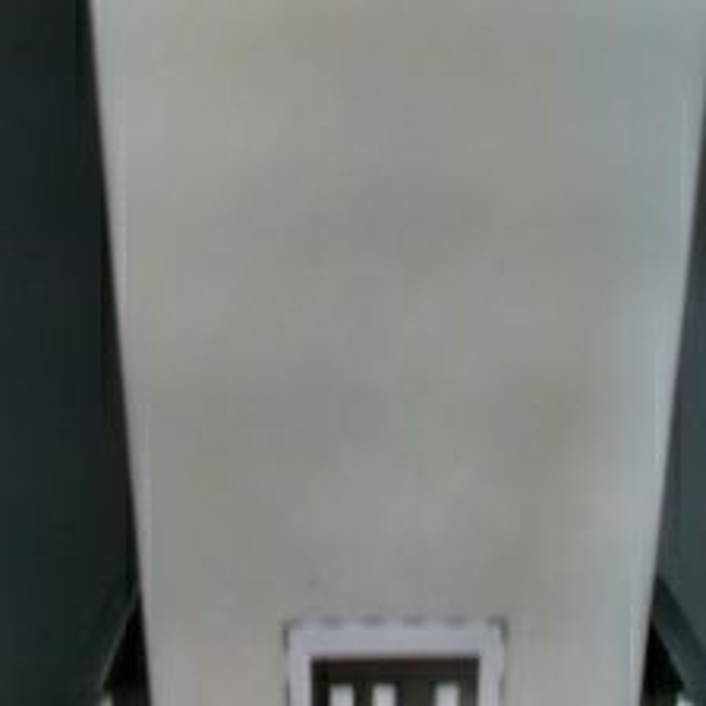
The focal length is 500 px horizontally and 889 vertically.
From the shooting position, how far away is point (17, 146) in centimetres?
12.6
